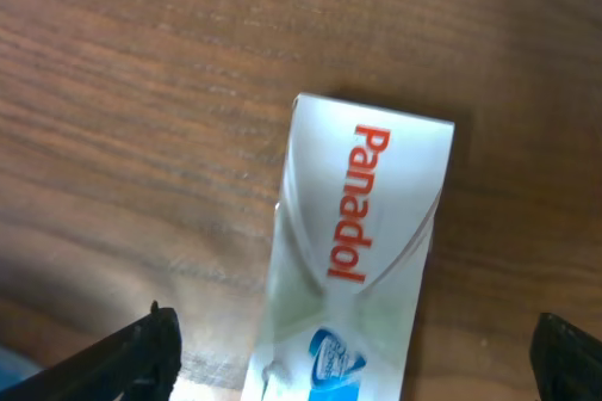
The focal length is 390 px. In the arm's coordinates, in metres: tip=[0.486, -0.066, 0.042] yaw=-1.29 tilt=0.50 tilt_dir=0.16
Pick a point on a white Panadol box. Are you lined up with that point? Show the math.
White Panadol box: pixel (367, 153)
Going straight down, the gripper lands at: (350, 323)
Offset right in the image: about 0.004 m
Offset up in the image: about 0.051 m
Image right, in the arm's axes = (cos(yaw), sin(yaw)) = (cos(-1.29), sin(-1.29)) = (0.277, -0.961)
Image up, in the arm's axes = (-sin(yaw), cos(yaw)) = (0.961, 0.277)
Move = offset right * image right + offset up * image up = 0.004 * (0.277, -0.961) + 0.051 * (0.961, 0.277) = (0.050, 0.010) m
Target = tip + move = (0.486, -0.066) + (0.050, 0.010) = (0.536, -0.056) m
Length of the move = sqrt(0.050^2 + 0.010^2) = 0.051 m
Lined up (within 0.02 m)? 0.051 >= 0.02, so no
